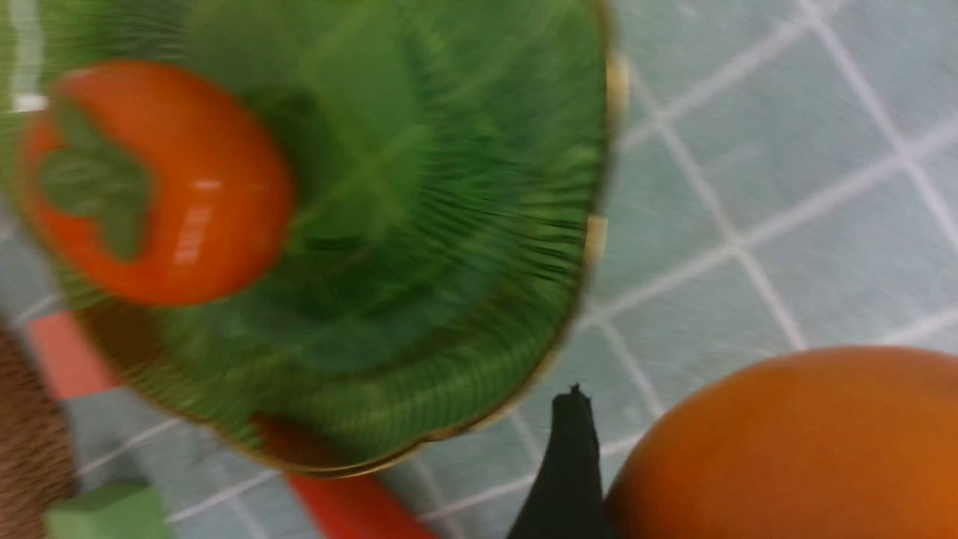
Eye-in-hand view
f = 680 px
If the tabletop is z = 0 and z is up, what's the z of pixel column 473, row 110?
0 mm
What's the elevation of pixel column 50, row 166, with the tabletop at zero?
65 mm
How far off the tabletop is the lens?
204 mm
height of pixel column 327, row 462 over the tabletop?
32 mm
